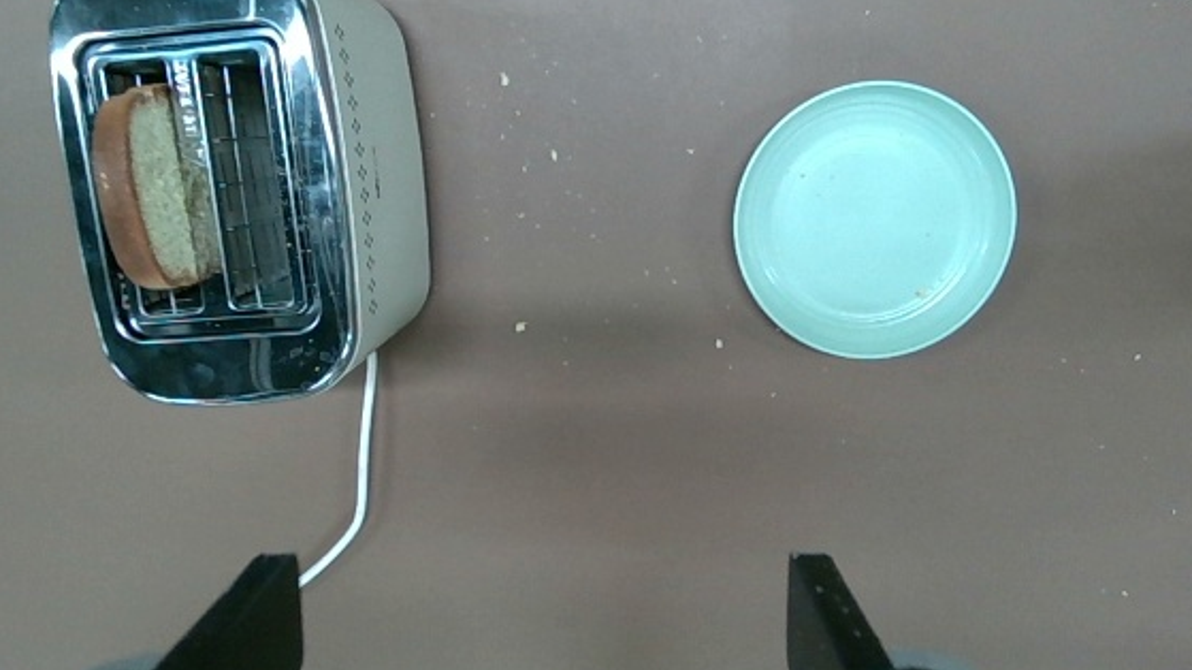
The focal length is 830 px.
(1) Hmm, which would you say is smaller in real life, the blue plate seen at (875, 205) or the bread seen at (154, 197)?
Solution: The bread
(2) Which way across the photo must the blue plate seen at (875, 205) be dragged so that it reaches the toaster seen at (282, 67)? Answer right or left.
Solution: Left
(3) What 3D move in camera directions (left/right, up/down, forward/back) takes the bread seen at (154, 197) to the position of the toaster seen at (282, 67)?
Solution: Right 5.9 centimeters; up 6.9 centimeters; forward 1.6 centimeters
